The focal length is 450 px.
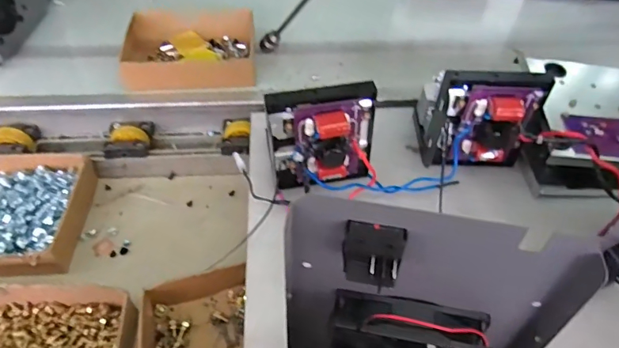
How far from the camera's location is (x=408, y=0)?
0.826m

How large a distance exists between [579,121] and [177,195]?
1.557ft

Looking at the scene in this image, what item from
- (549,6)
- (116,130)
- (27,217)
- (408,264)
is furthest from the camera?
(549,6)

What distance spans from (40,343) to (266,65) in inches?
16.86

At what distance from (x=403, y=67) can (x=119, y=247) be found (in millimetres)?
445

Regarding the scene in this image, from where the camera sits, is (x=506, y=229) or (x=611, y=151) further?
(x=611, y=151)

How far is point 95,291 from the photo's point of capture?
456mm

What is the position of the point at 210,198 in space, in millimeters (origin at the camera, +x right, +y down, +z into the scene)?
(-128, 31, 574)

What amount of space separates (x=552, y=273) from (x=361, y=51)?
50.5 cm

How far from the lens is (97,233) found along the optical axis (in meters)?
0.533

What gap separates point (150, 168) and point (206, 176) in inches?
2.90

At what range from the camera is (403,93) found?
601 mm

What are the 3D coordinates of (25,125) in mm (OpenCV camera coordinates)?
(-371, -64, 584)

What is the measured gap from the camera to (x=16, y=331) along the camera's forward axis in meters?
0.439

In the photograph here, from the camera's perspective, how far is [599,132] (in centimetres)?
45.7

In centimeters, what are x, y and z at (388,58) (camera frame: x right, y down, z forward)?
(11.6, -17.1, 65.8)

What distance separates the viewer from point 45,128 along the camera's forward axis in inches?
23.28

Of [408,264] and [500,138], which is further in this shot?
[500,138]

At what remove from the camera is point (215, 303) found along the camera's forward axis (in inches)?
18.44

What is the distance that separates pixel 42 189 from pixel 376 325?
46.7cm

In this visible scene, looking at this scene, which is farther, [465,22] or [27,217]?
[465,22]

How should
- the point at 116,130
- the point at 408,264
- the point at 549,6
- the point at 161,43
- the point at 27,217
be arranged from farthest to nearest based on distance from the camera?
the point at 549,6 → the point at 161,43 → the point at 116,130 → the point at 27,217 → the point at 408,264

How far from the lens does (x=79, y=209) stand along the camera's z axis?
0.528m
